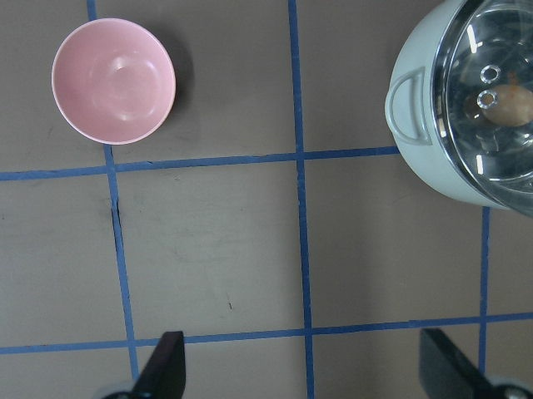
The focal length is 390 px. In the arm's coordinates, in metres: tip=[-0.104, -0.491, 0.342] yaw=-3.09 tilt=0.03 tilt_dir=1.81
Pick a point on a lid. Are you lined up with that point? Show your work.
Lid: pixel (481, 104)
Going straight down, the gripper lands at: (277, 210)
Error right in the image ≈ 0.229 m
Error up in the image ≈ 0.127 m
Image right, in the arm's axes = (cos(yaw), sin(yaw)) = (cos(-3.09), sin(-3.09)) = (-0.999, -0.052)
Image up, in the arm's axes = (-sin(yaw), cos(yaw)) = (0.052, -0.999)
Move = error right * image right + error up * image up = 0.229 * (-0.999, -0.052) + 0.127 * (0.052, -0.999) = (-0.222, -0.139) m
Target = tip + move = (-0.104, -0.491) + (-0.222, -0.139) = (-0.326, -0.630) m
Distance to move = sqrt((-0.222)^2 + (-0.139)^2) = 0.262 m
Lined up (within 0.02 m)? 0.262 >= 0.02, so no
